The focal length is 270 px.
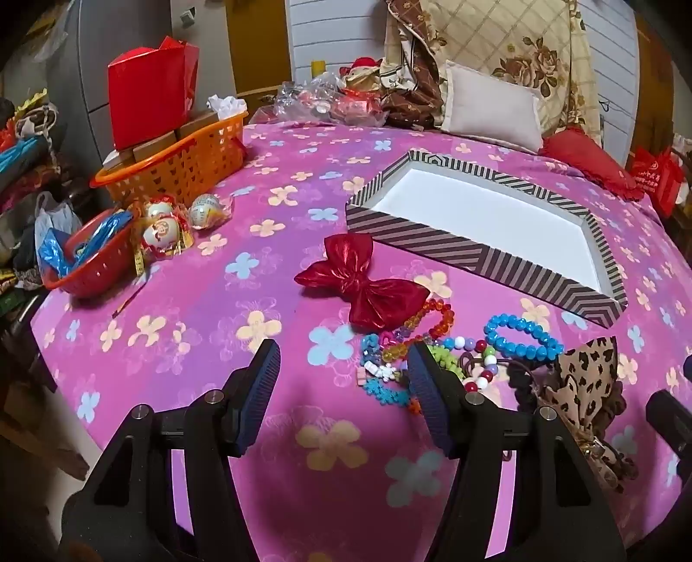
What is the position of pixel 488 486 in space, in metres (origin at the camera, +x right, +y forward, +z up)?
(0.033, 0.040, -0.046)

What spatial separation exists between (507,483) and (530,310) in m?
0.159

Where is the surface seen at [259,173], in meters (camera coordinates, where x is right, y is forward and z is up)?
(-0.159, 0.464, 0.210)

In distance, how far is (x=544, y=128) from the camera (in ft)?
2.342

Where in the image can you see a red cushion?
(593, 164)

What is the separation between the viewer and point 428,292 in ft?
0.681

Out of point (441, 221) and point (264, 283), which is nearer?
point (264, 283)

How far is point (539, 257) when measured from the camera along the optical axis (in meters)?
0.255

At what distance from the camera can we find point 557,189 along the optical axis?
40.7cm

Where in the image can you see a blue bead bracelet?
(523,335)

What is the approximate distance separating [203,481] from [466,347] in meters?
0.189

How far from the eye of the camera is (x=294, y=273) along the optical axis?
0.259 metres

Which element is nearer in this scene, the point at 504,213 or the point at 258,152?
the point at 504,213

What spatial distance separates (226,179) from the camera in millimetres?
461

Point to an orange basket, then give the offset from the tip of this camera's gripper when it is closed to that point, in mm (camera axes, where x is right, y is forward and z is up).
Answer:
[182,164], offset (-254, 208, 222)

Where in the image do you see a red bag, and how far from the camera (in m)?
(152,91), 0.248 m

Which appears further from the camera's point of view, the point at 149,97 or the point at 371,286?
the point at 149,97

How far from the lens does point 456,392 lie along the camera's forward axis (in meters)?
0.078

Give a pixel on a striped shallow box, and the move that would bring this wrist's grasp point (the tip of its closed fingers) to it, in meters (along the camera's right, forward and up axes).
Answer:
(480, 253), offset (0.128, 0.091, 0.062)

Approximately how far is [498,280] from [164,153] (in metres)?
0.443

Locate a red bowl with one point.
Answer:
(95, 260)

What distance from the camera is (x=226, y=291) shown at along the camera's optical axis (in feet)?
0.806

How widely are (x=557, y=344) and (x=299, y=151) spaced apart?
22.06 inches
